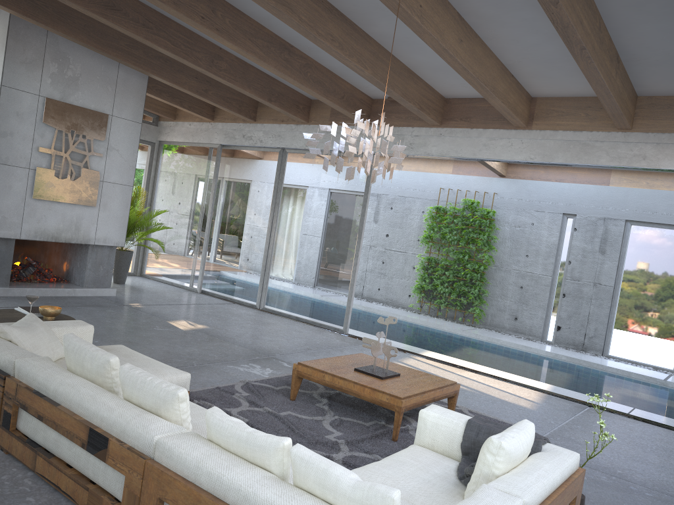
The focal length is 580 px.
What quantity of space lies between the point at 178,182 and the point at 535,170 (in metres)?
6.95

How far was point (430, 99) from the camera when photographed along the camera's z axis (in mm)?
7525

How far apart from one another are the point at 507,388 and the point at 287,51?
478 centimetres

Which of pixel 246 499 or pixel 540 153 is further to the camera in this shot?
pixel 540 153

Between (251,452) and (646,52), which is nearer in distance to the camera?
(251,452)

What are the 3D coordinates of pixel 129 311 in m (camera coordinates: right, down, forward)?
(-2.83, 0.81, 7.98)

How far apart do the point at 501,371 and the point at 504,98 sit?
360cm

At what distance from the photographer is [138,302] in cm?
874

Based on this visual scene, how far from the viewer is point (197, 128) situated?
10893 millimetres

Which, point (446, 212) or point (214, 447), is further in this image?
point (446, 212)

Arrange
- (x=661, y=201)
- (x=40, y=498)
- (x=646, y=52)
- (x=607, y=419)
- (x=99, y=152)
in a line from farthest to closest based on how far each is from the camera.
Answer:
1. (x=661, y=201)
2. (x=99, y=152)
3. (x=607, y=419)
4. (x=646, y=52)
5. (x=40, y=498)

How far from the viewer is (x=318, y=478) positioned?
224cm

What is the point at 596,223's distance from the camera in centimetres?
1067

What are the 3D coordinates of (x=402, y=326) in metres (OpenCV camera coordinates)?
(1.22, 1.38, 10.86)

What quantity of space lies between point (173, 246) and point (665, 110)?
8393 millimetres

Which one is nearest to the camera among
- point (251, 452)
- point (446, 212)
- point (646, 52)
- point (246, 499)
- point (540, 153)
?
point (246, 499)

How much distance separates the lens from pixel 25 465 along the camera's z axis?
3175 mm

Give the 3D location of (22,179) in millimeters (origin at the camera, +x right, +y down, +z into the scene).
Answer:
(-4126, -961, 7647)

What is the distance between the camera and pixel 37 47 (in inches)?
297

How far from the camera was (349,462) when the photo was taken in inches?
153

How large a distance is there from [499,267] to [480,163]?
7.08 ft

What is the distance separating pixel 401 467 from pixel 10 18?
7.25 meters

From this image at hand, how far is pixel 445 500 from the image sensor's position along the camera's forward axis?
9.50 feet
